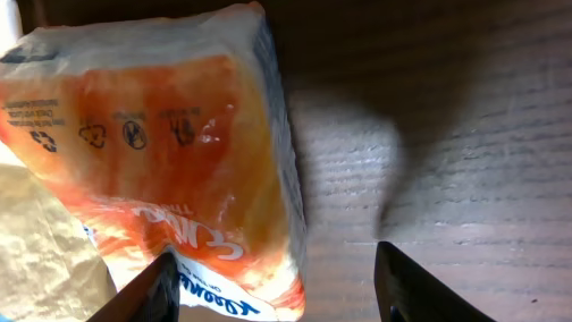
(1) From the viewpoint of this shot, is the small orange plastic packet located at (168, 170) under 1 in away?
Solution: No.
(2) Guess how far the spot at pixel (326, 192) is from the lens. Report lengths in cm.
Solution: About 9.7 cm.
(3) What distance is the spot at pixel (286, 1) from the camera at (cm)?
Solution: About 6.8 cm.
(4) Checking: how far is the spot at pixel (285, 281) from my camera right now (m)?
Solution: About 0.087 m.
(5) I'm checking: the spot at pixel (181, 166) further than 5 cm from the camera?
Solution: Yes.
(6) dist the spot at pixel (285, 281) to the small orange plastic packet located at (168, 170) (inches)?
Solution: About 1.6 in.
